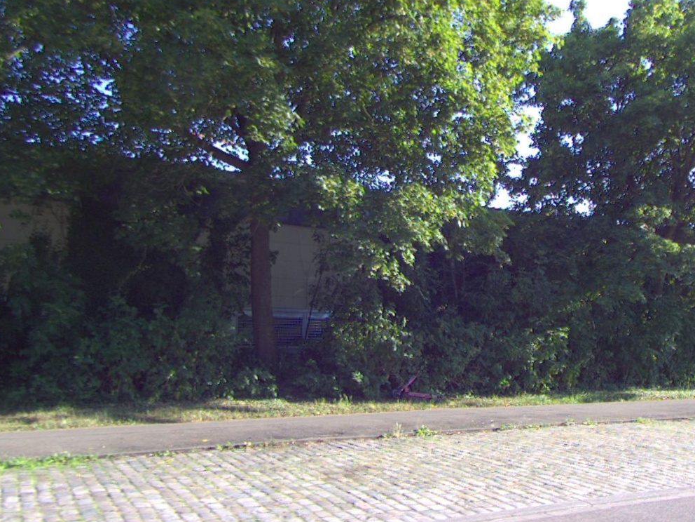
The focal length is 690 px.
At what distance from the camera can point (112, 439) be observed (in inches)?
368

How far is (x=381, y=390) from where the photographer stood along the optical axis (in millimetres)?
15326

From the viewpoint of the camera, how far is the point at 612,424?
11.6 metres

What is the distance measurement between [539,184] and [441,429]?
11.0 m

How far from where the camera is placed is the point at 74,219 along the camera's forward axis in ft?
58.5

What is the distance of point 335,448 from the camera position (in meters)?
8.89

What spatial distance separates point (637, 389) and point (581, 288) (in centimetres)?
292

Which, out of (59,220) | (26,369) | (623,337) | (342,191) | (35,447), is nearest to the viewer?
(35,447)

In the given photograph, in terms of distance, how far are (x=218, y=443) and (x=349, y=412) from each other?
3613mm

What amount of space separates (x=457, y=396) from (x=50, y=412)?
8.21 meters

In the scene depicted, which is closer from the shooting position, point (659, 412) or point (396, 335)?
point (659, 412)

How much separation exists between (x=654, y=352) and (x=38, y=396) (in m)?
15.7

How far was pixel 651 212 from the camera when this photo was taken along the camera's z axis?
17.9 meters

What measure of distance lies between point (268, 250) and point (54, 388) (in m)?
6.71

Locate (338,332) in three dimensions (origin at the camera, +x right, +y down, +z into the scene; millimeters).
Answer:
(-186, 1530, 15253)

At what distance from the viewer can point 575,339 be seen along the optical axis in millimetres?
18011

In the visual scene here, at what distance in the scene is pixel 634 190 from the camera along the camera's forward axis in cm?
2162

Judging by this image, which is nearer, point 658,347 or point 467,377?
point 467,377

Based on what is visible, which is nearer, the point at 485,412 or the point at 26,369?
the point at 485,412

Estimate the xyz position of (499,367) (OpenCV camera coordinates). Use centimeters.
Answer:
(395, 264, 1753)

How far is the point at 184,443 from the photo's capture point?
9169mm

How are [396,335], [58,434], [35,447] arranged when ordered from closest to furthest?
[35,447], [58,434], [396,335]

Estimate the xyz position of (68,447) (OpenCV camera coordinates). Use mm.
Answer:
(-3551, 2280, 8801)
